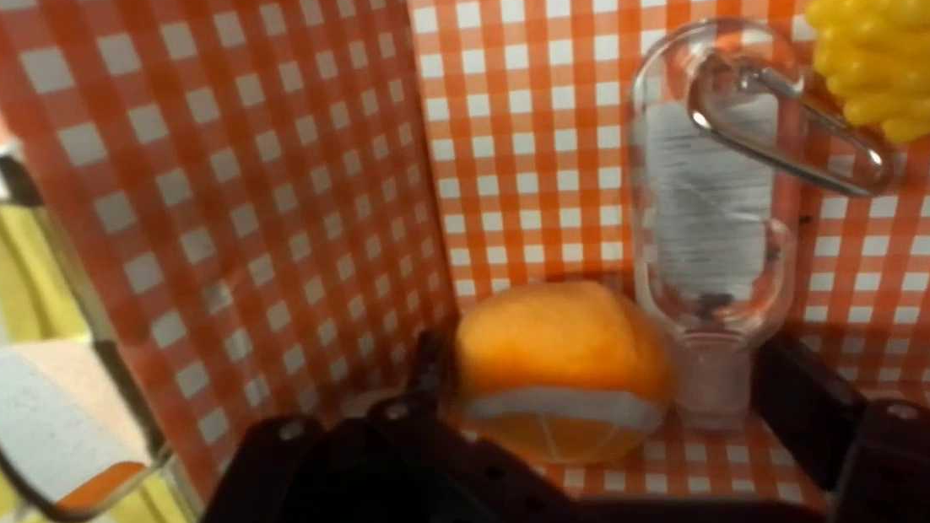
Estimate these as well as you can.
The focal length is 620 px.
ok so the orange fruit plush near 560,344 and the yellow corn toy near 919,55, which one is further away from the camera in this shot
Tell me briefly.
I'd go with the orange fruit plush.
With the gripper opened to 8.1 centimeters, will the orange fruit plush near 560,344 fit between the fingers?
yep
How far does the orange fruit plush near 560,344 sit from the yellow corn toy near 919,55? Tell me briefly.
Straight line: 9.0 centimeters.
